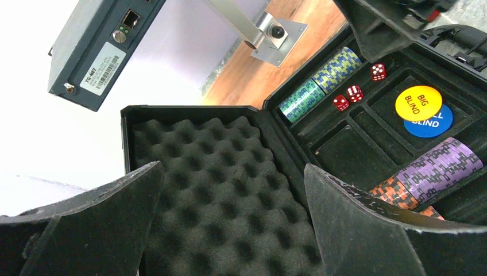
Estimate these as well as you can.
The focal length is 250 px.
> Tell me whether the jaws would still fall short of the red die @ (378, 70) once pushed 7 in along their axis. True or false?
True
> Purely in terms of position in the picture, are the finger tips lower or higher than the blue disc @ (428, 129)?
Lower
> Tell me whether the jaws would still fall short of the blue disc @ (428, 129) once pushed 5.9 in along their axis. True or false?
False
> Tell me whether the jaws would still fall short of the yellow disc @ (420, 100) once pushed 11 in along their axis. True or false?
False
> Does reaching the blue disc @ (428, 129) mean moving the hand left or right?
Right
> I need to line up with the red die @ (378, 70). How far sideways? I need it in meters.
Right 0.197 m
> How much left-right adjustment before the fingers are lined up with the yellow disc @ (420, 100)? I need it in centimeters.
Right 22.8 cm
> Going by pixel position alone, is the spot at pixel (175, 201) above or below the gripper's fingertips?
Below
